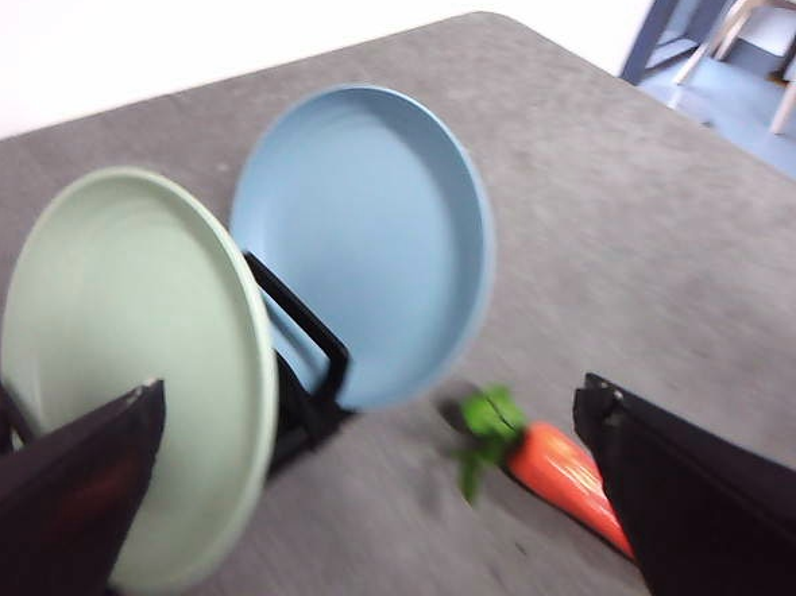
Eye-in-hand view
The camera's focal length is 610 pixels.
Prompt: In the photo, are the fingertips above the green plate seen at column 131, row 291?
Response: no

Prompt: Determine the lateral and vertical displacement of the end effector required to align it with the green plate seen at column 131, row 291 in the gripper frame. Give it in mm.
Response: left: 132 mm, then down: 55 mm

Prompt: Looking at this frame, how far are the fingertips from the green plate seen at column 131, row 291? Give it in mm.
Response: 242 mm

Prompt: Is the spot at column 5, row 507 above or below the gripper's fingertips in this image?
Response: below

